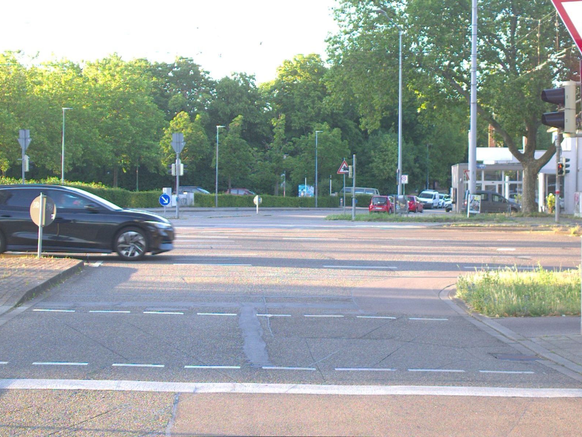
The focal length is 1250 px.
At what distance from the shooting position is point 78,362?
11.6 meters

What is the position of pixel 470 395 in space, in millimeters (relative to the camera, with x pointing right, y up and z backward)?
(1461, -1424, -10153)

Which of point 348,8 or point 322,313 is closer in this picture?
point 322,313

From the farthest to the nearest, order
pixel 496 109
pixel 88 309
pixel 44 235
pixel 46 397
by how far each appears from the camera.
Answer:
pixel 496 109, pixel 44 235, pixel 88 309, pixel 46 397

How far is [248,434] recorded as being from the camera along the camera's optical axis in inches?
328

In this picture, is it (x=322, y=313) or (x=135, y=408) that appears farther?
(x=322, y=313)

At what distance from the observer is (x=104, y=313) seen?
51.7ft

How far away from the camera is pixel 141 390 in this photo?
390 inches

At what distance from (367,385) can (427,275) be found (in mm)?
13681

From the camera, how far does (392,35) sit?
65932 millimetres

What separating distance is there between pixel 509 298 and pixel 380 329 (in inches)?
120

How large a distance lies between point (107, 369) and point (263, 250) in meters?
18.5

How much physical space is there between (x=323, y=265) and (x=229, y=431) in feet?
56.5

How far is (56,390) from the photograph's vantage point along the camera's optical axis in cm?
986

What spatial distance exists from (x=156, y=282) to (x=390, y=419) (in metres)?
12.1

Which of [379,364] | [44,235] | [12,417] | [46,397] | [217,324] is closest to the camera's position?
[12,417]

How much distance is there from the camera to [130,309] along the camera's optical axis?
16198mm

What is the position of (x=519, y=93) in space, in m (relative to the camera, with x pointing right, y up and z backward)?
(11.53, 6.27, -62.96)

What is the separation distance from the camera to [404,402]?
9643mm

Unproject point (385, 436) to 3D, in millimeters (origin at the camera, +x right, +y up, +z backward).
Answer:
(627, -1440, -8329)

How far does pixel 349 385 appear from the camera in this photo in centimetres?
1054

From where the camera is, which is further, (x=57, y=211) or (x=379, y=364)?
(x=57, y=211)

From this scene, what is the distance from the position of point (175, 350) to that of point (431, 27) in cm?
5296
